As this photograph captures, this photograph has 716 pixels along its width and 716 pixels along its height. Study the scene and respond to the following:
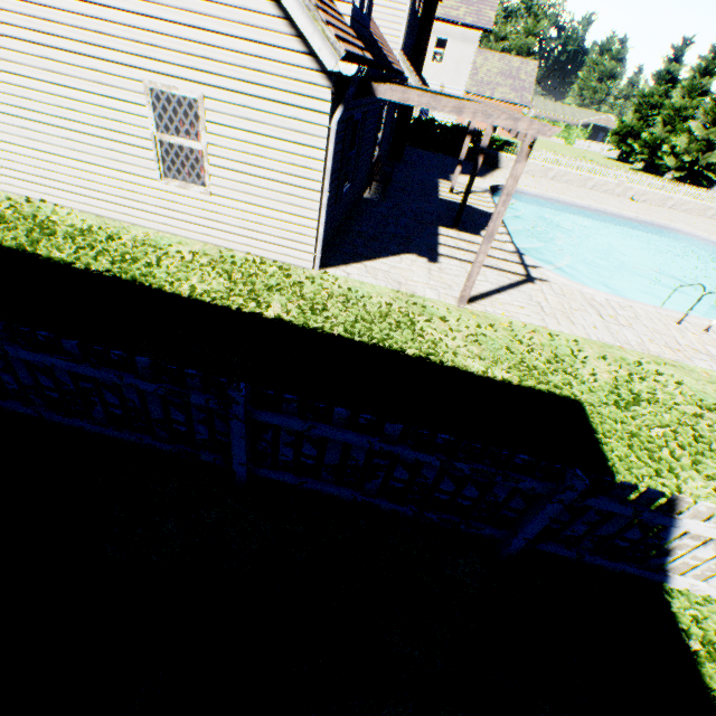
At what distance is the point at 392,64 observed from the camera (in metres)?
9.92

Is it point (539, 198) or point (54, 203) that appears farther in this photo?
point (539, 198)

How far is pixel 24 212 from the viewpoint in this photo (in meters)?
6.99

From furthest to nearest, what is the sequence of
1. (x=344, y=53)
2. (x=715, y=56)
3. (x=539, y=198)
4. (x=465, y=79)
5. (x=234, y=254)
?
(x=715, y=56), (x=465, y=79), (x=539, y=198), (x=234, y=254), (x=344, y=53)

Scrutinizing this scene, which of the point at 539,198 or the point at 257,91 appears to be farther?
the point at 539,198

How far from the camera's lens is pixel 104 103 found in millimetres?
6137

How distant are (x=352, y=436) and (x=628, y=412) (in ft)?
17.0

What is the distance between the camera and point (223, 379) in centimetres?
280

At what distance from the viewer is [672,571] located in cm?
328

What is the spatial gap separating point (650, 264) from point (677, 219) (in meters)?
3.18

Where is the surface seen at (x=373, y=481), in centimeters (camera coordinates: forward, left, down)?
(325, -14, 112)

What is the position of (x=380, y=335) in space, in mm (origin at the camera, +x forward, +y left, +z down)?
(5816, -373, -373)

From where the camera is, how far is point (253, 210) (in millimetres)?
6793

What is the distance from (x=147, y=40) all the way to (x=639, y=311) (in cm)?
1134

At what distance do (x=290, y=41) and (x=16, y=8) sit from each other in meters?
4.41

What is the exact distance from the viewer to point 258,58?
17.7 ft

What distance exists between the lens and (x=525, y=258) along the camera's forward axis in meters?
10.2

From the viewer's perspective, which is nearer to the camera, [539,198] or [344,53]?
[344,53]

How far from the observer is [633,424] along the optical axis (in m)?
5.45

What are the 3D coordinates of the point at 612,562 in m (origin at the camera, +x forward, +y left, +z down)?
(3.29, -2.34, 1.87)

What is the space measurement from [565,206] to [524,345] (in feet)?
54.4

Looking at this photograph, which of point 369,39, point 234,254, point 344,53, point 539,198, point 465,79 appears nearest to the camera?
point 344,53

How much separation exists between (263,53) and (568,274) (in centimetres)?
1676
